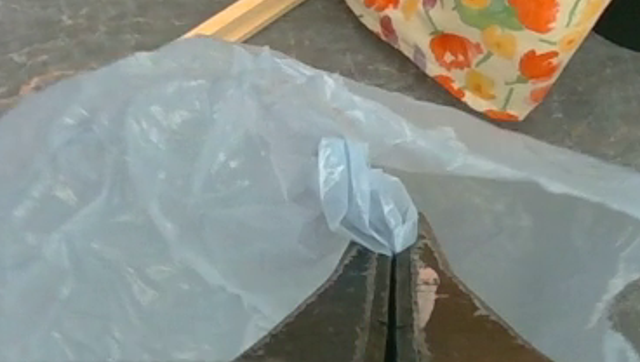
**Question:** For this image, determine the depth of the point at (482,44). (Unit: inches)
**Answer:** 20.8

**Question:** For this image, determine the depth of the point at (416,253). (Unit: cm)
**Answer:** 12.0

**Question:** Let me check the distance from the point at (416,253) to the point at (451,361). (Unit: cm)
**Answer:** 4.1

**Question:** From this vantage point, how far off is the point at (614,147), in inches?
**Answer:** 24.9

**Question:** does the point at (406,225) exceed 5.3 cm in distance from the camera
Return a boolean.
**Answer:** true

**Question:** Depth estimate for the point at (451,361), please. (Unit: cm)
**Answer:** 7.9

